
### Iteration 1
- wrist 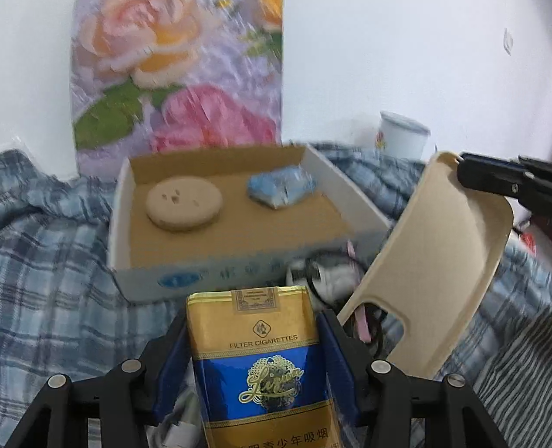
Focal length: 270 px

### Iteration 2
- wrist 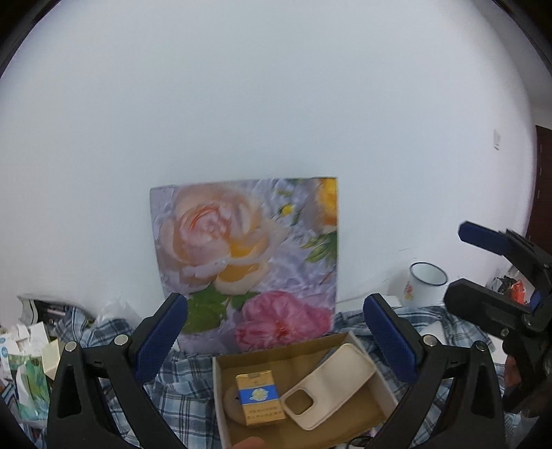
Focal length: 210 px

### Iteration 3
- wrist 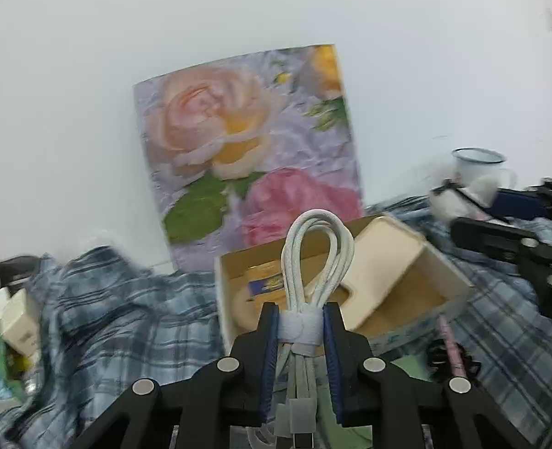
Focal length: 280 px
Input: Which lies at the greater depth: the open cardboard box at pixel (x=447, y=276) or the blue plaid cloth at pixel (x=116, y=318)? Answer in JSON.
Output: {"answer": "blue plaid cloth"}
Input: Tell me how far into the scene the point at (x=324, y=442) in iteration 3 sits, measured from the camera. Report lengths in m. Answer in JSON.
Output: {"answer_m": 0.168}
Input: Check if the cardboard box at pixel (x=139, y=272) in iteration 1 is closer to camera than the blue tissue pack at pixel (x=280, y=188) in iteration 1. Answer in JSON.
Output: {"answer": true}
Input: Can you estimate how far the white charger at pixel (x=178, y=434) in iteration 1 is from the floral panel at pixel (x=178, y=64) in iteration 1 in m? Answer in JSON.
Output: {"answer_m": 0.381}
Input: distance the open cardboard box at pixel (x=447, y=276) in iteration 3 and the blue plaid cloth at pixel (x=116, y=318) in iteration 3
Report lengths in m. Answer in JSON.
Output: {"answer_m": 0.405}
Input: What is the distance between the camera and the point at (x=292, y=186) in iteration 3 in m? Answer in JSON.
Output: {"answer_m": 0.397}
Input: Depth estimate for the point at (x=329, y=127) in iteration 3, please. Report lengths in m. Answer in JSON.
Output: {"answer_m": 0.386}
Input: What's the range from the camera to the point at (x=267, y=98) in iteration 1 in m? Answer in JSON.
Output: {"answer_m": 0.357}
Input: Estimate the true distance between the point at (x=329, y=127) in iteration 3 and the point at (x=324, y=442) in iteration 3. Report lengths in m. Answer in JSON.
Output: {"answer_m": 0.380}
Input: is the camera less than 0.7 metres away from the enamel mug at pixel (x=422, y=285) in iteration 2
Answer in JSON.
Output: {"answer": true}
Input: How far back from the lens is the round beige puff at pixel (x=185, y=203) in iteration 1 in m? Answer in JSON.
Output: {"answer_m": 0.261}
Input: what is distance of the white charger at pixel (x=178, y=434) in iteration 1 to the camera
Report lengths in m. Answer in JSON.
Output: {"answer_m": 0.101}
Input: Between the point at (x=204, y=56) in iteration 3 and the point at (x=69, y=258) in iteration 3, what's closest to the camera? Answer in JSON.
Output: {"answer": "point at (x=204, y=56) in iteration 3"}
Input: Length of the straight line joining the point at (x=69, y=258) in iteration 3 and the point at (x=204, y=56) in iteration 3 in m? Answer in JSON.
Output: {"answer_m": 0.407}
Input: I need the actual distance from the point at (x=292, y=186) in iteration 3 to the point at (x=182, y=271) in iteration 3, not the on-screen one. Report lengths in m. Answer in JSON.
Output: {"answer_m": 0.195}
